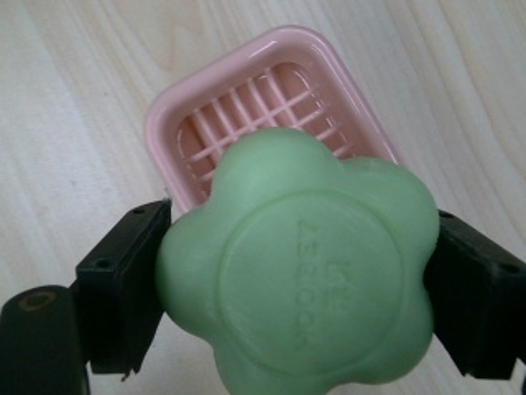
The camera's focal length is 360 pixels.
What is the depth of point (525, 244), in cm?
17.3
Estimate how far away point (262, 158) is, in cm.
7.2
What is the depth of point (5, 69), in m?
0.173
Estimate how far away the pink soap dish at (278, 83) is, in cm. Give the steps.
True span ~ 8.4 cm
Edge pixels: (147, 139), (357, 90)
Span in the image = sqrt((357 - 147)**2 + (139 - 90)**2) = 216 px
Depth = focal length * true span / span in the image = 360 * 8.4 / 216 = 14.0 cm
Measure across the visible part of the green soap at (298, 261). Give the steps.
True span ~ 5.8 cm
Edge pixels: (158, 261), (426, 261)
Span in the image = 426 - 158 = 268 px
